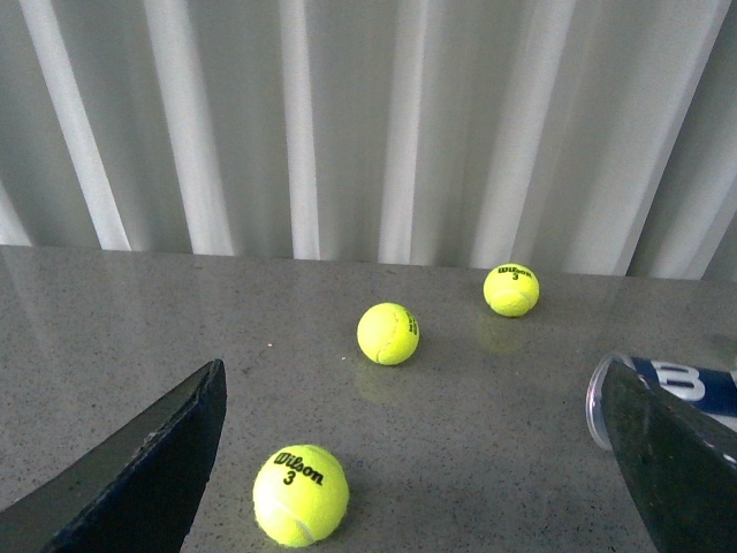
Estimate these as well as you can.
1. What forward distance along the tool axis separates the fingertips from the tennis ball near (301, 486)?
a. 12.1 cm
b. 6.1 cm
a
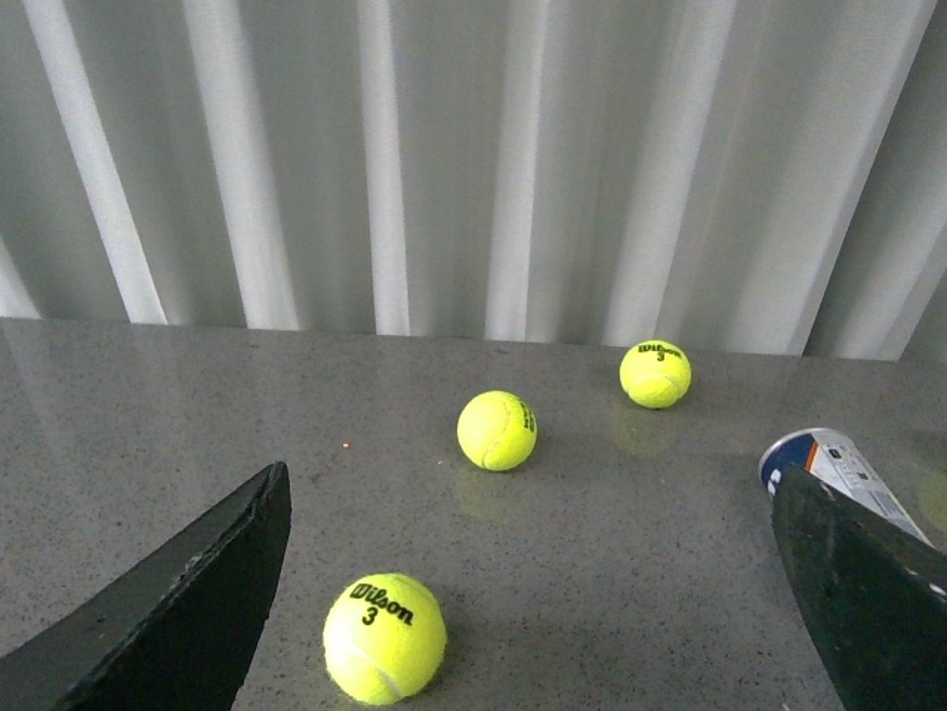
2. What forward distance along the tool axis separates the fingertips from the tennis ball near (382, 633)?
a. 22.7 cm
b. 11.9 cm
b
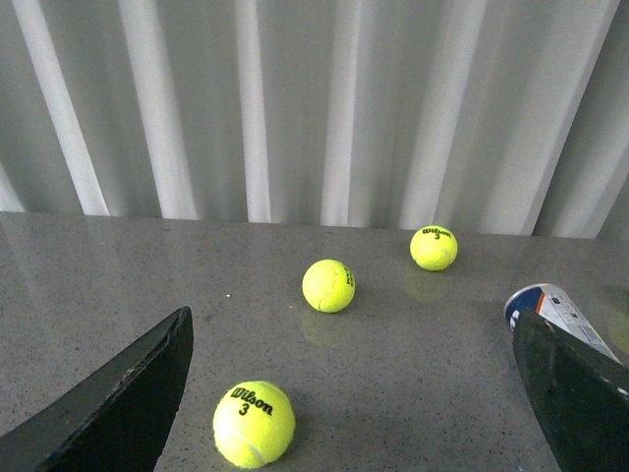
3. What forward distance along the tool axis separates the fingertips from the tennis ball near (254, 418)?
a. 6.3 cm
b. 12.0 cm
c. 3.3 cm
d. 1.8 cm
b
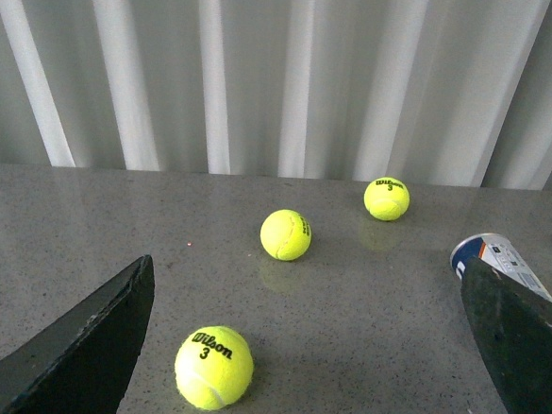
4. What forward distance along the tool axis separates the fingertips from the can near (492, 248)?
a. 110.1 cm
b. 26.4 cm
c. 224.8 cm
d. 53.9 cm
b
